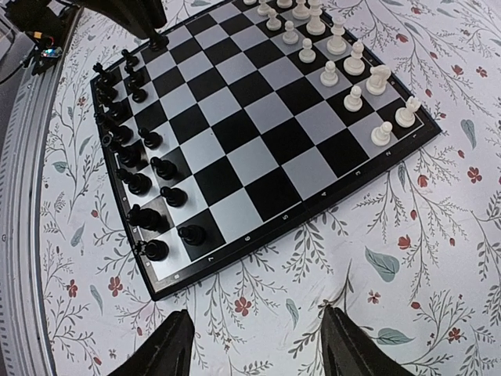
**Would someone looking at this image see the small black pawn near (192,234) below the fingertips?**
no

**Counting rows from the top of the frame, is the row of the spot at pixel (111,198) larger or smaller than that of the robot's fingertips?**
smaller

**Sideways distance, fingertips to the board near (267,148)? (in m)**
0.012m right

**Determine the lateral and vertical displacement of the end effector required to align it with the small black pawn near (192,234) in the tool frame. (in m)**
0.045m left, then 0.028m down

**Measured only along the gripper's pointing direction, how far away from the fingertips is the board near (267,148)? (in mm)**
141mm

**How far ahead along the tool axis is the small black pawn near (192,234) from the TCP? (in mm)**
98mm

